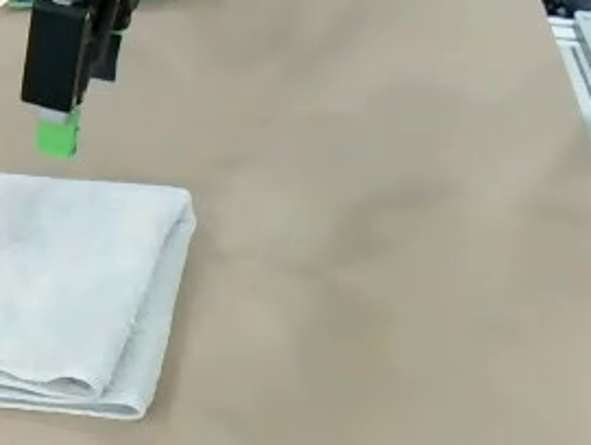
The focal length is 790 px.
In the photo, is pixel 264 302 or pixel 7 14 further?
pixel 7 14

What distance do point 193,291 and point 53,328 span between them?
98 millimetres

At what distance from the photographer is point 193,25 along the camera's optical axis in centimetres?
72.9

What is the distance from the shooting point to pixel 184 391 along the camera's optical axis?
18.88 inches

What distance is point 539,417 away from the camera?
0.472 m

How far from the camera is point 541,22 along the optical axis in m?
0.752

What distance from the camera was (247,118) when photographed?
642 millimetres

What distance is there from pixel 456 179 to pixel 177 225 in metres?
0.217

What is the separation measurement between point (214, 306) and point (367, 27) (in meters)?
0.343

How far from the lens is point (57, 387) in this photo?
0.472m

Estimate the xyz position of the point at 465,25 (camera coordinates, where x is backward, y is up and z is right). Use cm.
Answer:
(-74.1, 19.2, 16.6)

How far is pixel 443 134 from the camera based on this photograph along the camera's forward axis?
638 millimetres

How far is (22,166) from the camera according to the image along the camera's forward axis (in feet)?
1.982

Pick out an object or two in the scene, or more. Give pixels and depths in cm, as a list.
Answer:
- cream towel [46, 295]: 51.7 cm

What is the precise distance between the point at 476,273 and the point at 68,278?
0.282 m

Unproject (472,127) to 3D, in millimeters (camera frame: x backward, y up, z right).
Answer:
(-643, 79, 147)

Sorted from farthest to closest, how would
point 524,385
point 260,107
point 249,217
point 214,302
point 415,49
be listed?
point 415,49
point 260,107
point 249,217
point 214,302
point 524,385

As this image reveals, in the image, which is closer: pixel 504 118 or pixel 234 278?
pixel 234 278
